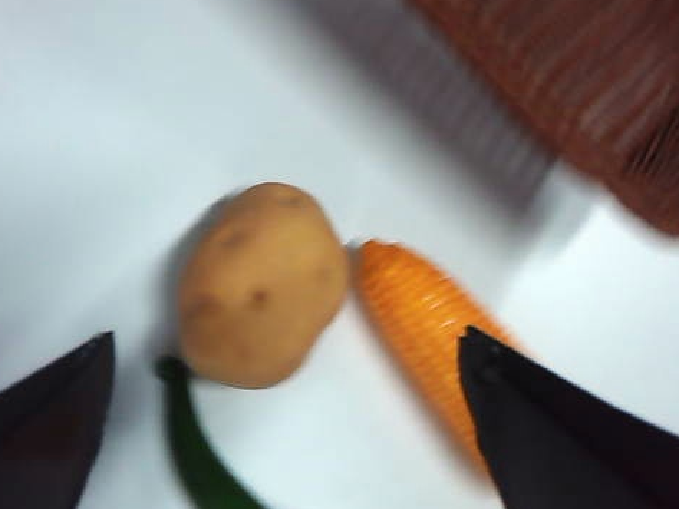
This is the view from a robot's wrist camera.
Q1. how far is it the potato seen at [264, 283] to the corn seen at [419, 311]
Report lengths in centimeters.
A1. 7.6 cm.

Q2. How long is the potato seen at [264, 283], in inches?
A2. 3.5 in.

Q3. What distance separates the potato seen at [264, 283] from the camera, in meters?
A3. 0.256 m.

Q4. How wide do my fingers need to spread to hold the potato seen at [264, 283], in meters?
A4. 0.061 m.

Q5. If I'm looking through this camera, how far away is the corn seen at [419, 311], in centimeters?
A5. 28.8 cm.

